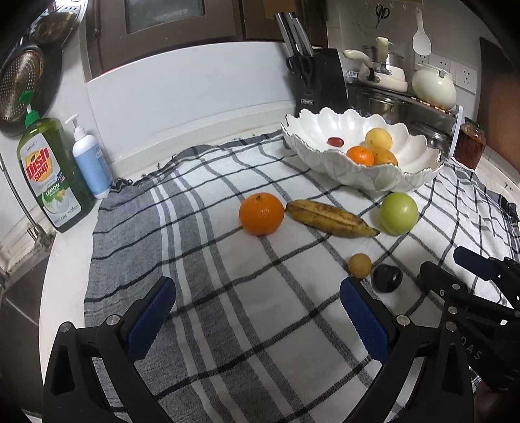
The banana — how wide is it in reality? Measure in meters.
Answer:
0.029
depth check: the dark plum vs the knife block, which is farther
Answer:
knife block
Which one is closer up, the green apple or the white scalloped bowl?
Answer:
green apple
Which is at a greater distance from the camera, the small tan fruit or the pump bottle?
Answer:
pump bottle
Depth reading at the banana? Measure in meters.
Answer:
0.195
